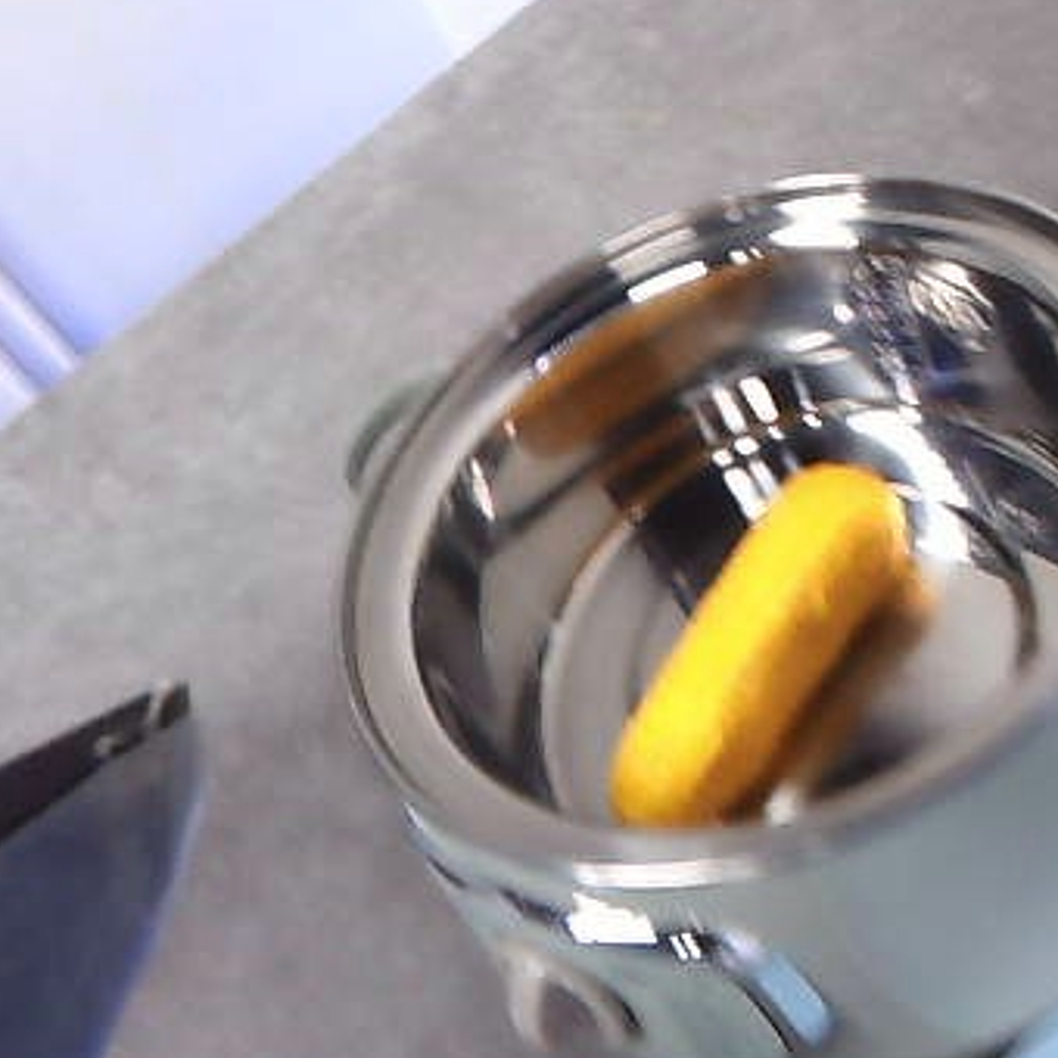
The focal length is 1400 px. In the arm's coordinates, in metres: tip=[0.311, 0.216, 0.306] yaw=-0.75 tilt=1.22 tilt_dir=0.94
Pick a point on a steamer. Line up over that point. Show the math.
Steamer: at (925, 925)
Going straight down, the gripper lands: below the image
Error right in the image ≈ -0.003 m
Error up in the image ≈ 0.083 m
Image right, in the arm's axes = (cos(yaw), sin(yaw)) = (cos(-0.75), sin(-0.75)) = (0.732, -0.682)
Image up, in the arm's axes = (-sin(yaw), cos(yaw)) = (0.682, 0.732)
Move = error right × image right + error up × image up = -0.003 × (0.732, -0.682) + 0.083 × (0.682, 0.732) = (0.054, 0.063) m
Goal = tip + move = (0.311, 0.216) + (0.054, 0.063) = (0.365, 0.279) m
Distance to move = √(0.054² + 0.063²) = 0.083 m
Lined up to begin with (within 0.02 m)? 0.083 ≥ 0.02, so no
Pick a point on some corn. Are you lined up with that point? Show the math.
Corn: at (763, 639)
Going straight down, the gripper lands: below the image
Error right in the image ≈ -0.040 m
Error up in the image ≈ 0.179 m
Image right, in the arm's axes = (cos(yaw), sin(yaw)) = (cos(-0.75), sin(-0.75)) = (0.732, -0.682)
Image up, in the arm's axes = (-sin(yaw), cos(yaw)) = (0.682, 0.732)
Move = error right × image right + error up × image up = -0.040 × (0.732, -0.682) + 0.179 × (0.682, 0.732) = (0.093, 0.158) m
Goal = tip + move = (0.311, 0.216) + (0.093, 0.158) = (0.404, 0.374) m
Distance to move = √(0.093² + 0.158²) = 0.183 m
Lined up (within 0.02 m)? 0.183 ≥ 0.02, so no
